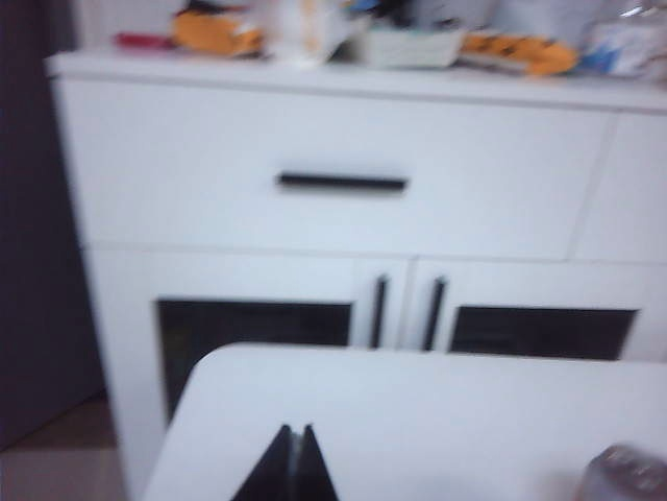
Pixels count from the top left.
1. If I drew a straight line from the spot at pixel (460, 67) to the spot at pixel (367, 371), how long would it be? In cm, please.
Looks like 41.1 cm.
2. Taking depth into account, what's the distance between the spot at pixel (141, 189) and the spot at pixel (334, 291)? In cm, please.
Straight line: 26.1 cm.
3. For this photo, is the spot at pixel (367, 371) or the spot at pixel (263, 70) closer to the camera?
The spot at pixel (263, 70) is closer.
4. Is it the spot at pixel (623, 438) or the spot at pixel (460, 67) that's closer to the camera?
Pretty sure it's the spot at pixel (623, 438).
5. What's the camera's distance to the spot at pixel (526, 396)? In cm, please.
Close to 55.8 cm.
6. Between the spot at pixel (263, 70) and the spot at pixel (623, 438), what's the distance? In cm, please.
About 54.1 cm, straight-line.
